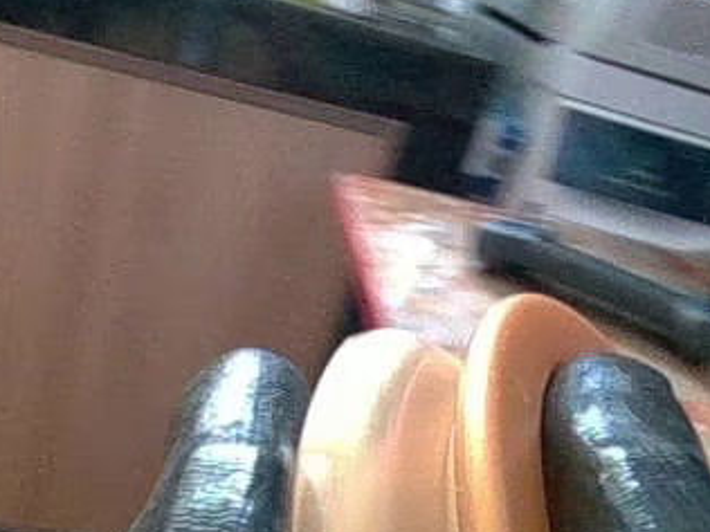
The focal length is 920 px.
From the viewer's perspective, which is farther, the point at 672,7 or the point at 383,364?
the point at 672,7

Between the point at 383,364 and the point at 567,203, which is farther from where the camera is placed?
the point at 567,203

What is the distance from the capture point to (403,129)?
1046mm

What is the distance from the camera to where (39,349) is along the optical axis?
108.9 centimetres

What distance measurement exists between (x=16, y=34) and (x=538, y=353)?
38.15 inches

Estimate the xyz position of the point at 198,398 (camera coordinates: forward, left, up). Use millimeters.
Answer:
(95, 16, -14)

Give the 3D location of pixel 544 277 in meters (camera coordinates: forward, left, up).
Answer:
(0.674, -0.141, -0.009)

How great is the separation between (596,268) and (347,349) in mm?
585

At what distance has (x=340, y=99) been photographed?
1027mm

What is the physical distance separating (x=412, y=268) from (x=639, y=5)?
1.409 ft

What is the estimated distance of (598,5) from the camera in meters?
0.93

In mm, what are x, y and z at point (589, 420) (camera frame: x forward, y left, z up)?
(84, -22, -15)

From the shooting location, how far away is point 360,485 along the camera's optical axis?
0.08 meters

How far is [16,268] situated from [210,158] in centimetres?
25.9

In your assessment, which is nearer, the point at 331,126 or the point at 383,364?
the point at 383,364

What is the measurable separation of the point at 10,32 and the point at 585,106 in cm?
60.0

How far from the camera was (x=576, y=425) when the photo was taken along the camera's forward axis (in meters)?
0.08

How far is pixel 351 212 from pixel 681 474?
0.67 meters

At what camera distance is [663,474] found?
73mm

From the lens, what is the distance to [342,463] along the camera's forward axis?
86 millimetres

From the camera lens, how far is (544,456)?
0.09 m
